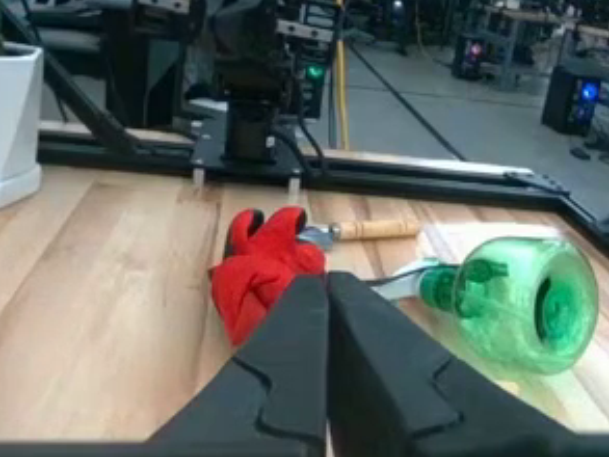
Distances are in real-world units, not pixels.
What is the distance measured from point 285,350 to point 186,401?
13.05 inches

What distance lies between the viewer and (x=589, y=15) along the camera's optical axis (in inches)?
219.33

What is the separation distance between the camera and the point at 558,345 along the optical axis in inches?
17.13

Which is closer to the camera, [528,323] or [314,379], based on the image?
[314,379]

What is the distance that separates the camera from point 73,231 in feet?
1.91

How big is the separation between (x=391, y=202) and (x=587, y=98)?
5191 millimetres

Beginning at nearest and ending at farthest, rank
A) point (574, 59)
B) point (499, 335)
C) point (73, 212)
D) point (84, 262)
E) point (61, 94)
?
1. point (499, 335)
2. point (84, 262)
3. point (73, 212)
4. point (61, 94)
5. point (574, 59)

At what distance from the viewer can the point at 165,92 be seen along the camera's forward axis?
50.32 inches

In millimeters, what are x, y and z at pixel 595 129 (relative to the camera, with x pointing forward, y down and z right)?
(5338, -776, 2255)

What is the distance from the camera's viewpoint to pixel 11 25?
672 mm

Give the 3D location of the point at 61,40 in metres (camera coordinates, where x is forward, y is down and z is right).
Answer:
(1.183, -0.344, -0.446)

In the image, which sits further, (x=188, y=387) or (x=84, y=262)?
(x=84, y=262)

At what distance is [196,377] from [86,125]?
415 mm

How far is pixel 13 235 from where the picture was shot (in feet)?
1.83

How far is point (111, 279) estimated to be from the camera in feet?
1.68

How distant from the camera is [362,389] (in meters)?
0.08

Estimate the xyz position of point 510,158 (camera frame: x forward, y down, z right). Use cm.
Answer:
(445.2, -45.9, 133.1)

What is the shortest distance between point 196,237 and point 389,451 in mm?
547

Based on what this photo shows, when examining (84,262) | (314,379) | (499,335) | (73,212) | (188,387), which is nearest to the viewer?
(314,379)

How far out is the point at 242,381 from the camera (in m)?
0.07

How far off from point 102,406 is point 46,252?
204mm

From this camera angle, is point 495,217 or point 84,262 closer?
point 84,262

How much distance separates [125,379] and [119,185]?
1.123 ft
